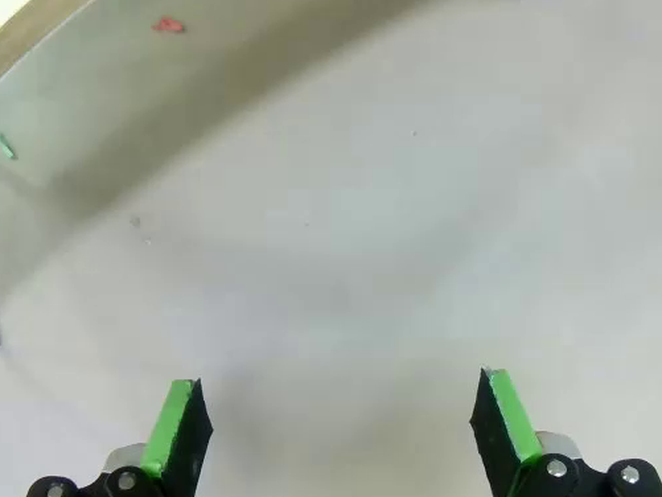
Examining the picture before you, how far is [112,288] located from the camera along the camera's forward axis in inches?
9.85

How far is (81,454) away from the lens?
9.53 inches

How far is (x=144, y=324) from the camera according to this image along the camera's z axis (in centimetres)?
24.6

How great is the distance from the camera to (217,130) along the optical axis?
0.25m

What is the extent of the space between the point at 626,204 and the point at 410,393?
0.15 m

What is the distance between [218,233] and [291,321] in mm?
60

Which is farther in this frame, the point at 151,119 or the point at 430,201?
the point at 151,119

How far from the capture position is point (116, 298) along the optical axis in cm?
24.9

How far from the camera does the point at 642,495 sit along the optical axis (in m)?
0.08

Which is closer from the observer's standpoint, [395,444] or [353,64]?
[395,444]

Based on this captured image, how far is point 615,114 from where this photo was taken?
22.7 centimetres

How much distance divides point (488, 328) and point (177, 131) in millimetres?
196

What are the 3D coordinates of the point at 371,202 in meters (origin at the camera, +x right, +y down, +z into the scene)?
(0.020, -0.023, 0.238)

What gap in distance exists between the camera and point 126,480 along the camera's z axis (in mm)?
84

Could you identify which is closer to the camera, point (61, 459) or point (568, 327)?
point (568, 327)

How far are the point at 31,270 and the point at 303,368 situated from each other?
0.18 metres

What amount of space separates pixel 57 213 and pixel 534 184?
0.27m

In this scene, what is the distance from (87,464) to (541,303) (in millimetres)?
270

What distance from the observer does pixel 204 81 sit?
257mm

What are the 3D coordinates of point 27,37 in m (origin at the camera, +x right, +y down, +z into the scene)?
(-0.083, -0.058, 0.104)

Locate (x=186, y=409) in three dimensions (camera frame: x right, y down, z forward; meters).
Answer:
(-0.038, 0.042, 0.118)
